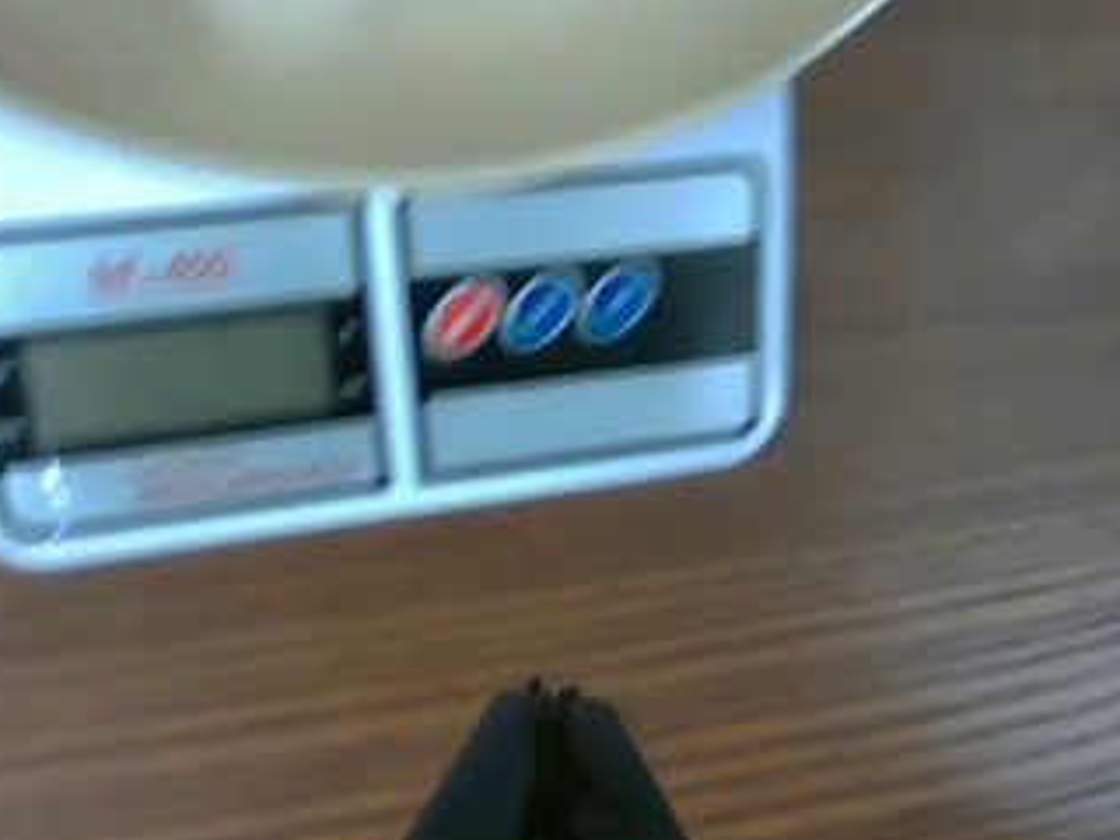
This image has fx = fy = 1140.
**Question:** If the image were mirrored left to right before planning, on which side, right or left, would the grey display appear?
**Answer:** right

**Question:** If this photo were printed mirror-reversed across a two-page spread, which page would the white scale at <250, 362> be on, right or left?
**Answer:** right

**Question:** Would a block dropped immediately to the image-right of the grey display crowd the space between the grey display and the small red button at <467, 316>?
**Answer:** yes

